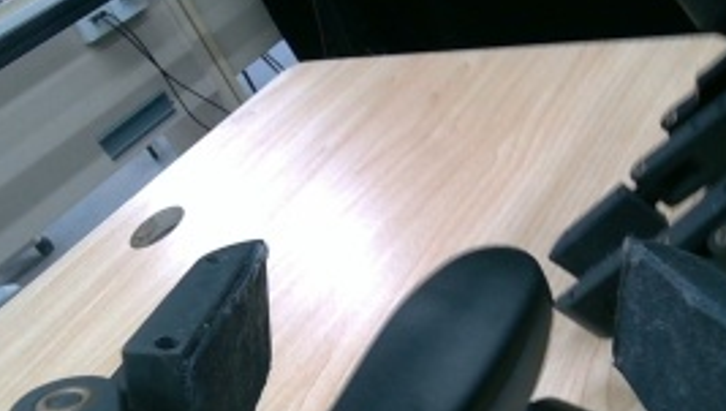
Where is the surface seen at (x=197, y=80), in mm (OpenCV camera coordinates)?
(-424, -318, 1545)

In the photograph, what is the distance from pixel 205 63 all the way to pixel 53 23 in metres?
0.518

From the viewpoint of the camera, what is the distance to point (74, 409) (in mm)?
64

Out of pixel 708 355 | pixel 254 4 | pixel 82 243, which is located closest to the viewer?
pixel 708 355

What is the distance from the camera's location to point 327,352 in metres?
0.284

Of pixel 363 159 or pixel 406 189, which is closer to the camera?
pixel 406 189

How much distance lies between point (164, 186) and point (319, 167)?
0.563 ft

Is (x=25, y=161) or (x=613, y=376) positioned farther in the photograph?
(x=25, y=161)

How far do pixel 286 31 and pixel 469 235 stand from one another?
1198 mm

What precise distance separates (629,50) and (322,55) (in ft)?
3.733

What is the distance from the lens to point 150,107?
148.0 centimetres

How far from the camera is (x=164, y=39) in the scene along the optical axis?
57.68 inches

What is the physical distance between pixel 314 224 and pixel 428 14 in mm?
1224

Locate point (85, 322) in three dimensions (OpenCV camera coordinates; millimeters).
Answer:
(-189, 80, 401)

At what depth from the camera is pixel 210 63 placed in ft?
5.125

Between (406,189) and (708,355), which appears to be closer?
(708,355)

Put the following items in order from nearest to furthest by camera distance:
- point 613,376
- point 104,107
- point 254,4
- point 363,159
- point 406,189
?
point 613,376 < point 406,189 < point 363,159 < point 104,107 < point 254,4

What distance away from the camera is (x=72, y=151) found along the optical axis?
138.8cm

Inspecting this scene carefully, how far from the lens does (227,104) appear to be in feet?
5.302

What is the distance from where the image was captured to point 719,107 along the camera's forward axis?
0.629ft

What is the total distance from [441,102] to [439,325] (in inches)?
12.71

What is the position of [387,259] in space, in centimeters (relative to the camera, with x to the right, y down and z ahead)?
(1.4, 3.0, 32.1)

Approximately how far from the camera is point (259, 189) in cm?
44.8
